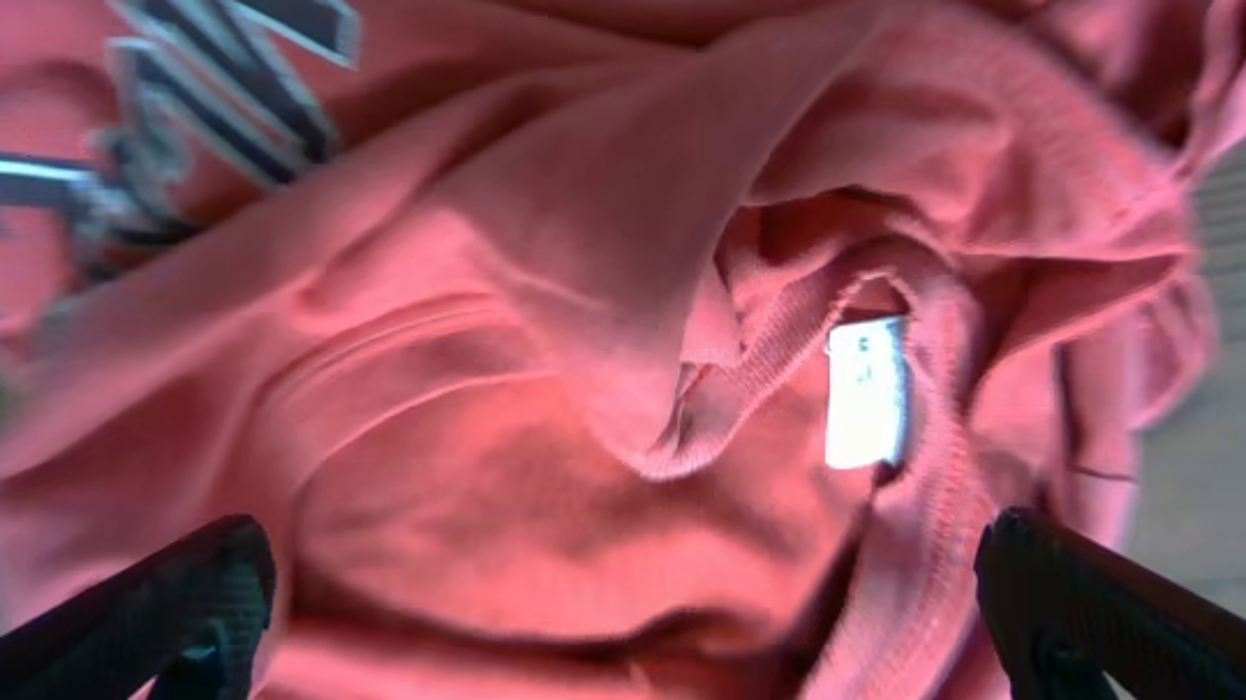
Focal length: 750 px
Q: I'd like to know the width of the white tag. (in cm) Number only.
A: 1.6
